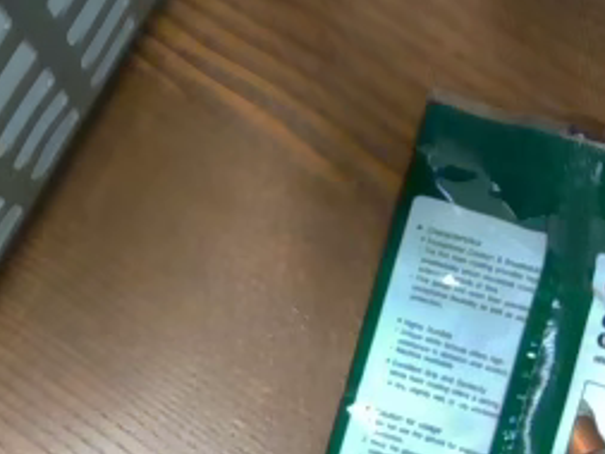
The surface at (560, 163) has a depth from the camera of 29.7 centimetres.
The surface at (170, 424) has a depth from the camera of 28.8 centimetres.
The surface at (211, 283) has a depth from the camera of 29.6 centimetres.
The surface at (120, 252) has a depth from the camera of 29.7 centimetres.
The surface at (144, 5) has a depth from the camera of 26.2 centimetres.
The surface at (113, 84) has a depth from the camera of 30.6 centimetres.
